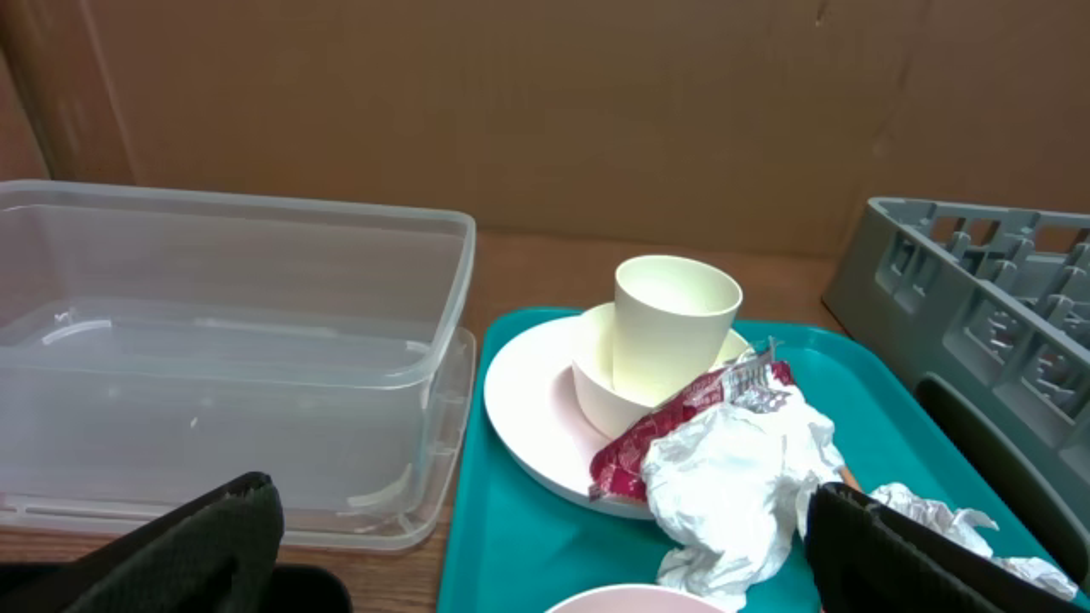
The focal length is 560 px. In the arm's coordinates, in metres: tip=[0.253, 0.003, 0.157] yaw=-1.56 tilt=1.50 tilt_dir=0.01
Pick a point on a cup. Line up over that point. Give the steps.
Cup: pixel (675, 295)
Where the gripper would land: below the picture
Gap right in the picture ≈ 0.090 m
Gap up in the picture ≈ 0.242 m
Picture right, in the arm's axes = (cos(yaw), sin(yaw)) = (cos(-1.56), sin(-1.56)) = (0.011, -1.000)
Picture up, in the arm's axes = (-sin(yaw), cos(yaw)) = (1.000, 0.011)
Move = gap right · picture right + gap up · picture up = 0.090 · (0.011, -1.000) + 0.242 · (1.000, 0.011) = (0.243, -0.087) m
Goal = tip + move = (0.253, 0.003) + (0.243, -0.087) = (0.496, -0.084) m
Length of the move = √(0.243² + (-0.087)²) = 0.258 m
Lined up before the move (within 0.02 m)? 0.258 ≥ 0.02, so no
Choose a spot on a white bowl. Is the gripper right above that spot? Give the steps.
White bowl: pixel (610, 411)
Where the gripper would land: below the picture
Gap right in the picture ≈ 0.049 m
Gap up in the picture ≈ 0.178 m
Picture right, in the arm's axes = (cos(yaw), sin(yaw)) = (cos(-1.56), sin(-1.56)) = (0.011, -1.000)
Picture up, in the arm's axes = (-sin(yaw), cos(yaw)) = (1.000, 0.011)
Move = gap right · picture right + gap up · picture up = 0.049 · (0.011, -1.000) + 0.178 · (1.000, 0.011) = (0.179, -0.047) m
Goal = tip + move = (0.253, 0.003) + (0.179, -0.047) = (0.432, -0.044) m
Length of the move = √(0.179² + (-0.047)²) = 0.185 m
Lined up (within 0.02 m)? 0.185 ≥ 0.02, so no
